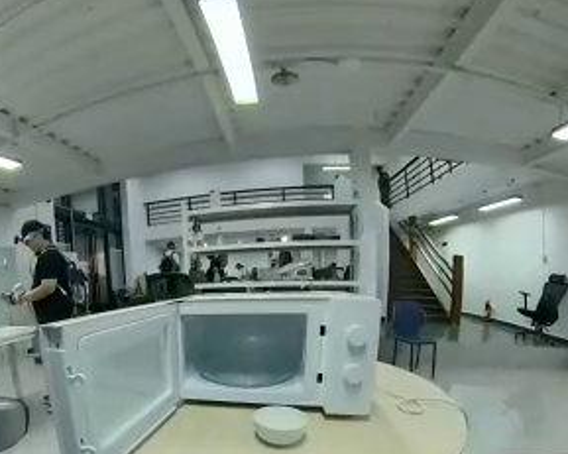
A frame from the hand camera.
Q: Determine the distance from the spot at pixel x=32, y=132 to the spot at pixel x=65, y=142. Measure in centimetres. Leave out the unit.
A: 55.3
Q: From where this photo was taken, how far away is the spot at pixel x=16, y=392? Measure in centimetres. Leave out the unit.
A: 174.8
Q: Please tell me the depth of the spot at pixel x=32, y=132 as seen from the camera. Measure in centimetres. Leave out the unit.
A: 261.3
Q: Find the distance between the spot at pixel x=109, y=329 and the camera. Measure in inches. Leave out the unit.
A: 14.7
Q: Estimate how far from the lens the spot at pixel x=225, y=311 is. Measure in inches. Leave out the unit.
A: 24.6
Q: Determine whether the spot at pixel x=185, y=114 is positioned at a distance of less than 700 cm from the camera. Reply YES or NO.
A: YES
